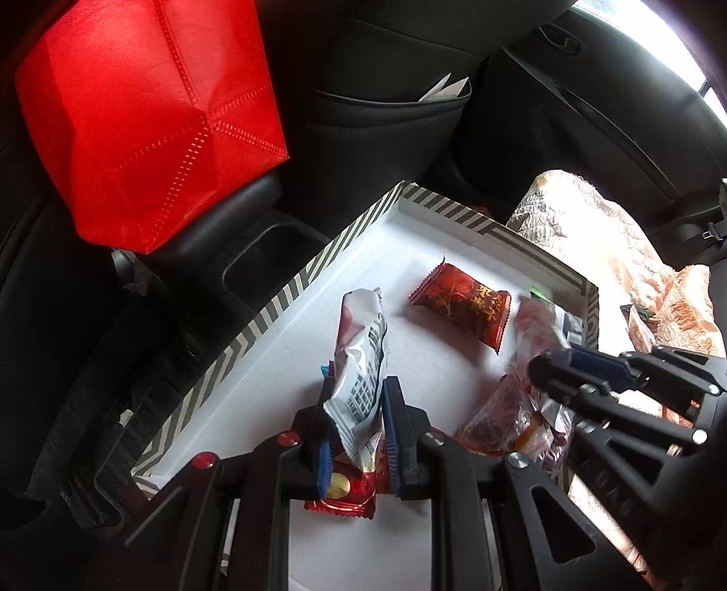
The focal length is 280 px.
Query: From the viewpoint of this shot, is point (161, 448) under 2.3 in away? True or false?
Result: False.
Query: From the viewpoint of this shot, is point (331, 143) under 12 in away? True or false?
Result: True.
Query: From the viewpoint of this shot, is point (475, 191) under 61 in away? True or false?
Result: True.
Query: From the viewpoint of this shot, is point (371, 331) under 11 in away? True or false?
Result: True.
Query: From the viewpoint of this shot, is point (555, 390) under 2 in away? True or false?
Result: False.
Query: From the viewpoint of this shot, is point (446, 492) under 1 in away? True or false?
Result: False.
